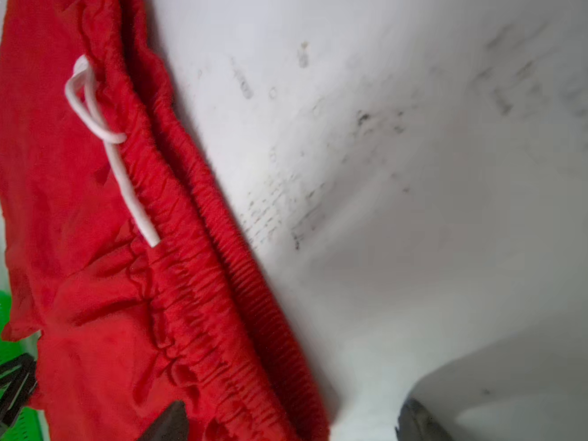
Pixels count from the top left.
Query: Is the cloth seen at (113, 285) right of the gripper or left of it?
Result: left
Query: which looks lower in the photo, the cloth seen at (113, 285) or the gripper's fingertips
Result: the gripper's fingertips
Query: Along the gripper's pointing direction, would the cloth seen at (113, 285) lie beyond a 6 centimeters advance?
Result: yes
